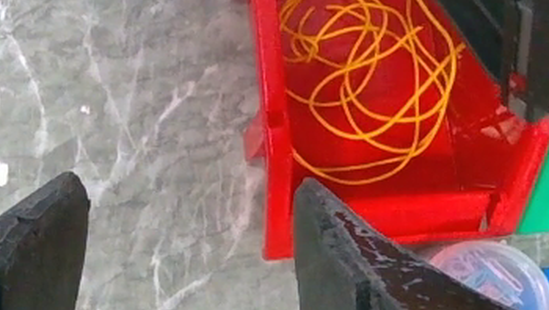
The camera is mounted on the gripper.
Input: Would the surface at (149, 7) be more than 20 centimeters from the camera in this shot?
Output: Yes.
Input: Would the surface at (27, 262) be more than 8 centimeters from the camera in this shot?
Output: Yes.
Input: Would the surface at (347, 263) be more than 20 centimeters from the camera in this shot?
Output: No.
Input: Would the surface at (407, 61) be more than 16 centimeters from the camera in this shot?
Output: Yes.
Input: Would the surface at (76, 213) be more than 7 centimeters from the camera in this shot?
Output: Yes.
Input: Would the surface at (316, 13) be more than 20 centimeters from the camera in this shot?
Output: Yes.
